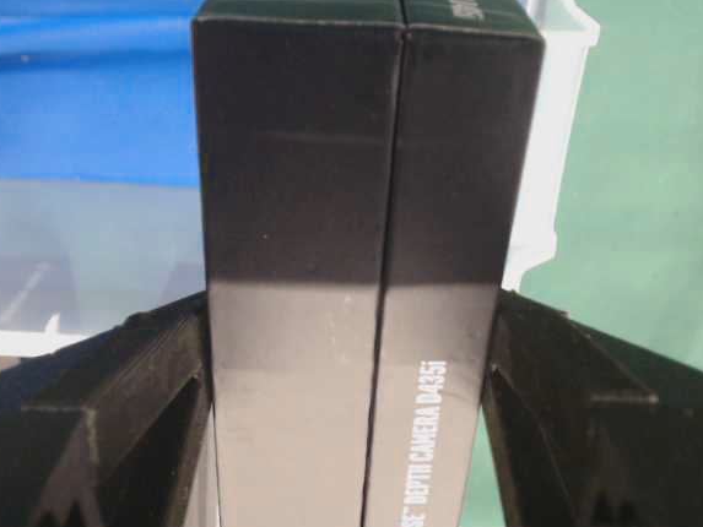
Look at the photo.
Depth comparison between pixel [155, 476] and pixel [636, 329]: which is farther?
pixel [636, 329]

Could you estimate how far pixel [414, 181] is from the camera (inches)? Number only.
4.9

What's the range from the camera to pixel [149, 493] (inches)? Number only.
4.7

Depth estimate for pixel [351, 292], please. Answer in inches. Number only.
5.3

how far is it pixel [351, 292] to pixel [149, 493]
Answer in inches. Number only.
1.8

